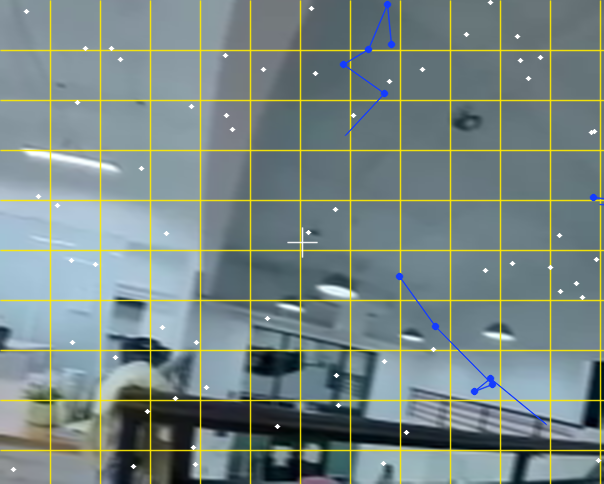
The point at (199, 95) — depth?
Roughly 4.26 m.
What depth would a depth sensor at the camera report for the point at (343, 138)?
Roughly 3.89 m.
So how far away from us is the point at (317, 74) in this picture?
Roughly 3.22 m.
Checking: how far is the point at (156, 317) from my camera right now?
Roughly 5.41 m.
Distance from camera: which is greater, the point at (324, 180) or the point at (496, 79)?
The point at (324, 180).
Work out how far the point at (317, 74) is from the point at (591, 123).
Roughly 2.28 m.
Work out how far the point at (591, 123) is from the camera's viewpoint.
Roughly 2.42 m.
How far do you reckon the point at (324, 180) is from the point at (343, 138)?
Roughly 0.86 m.
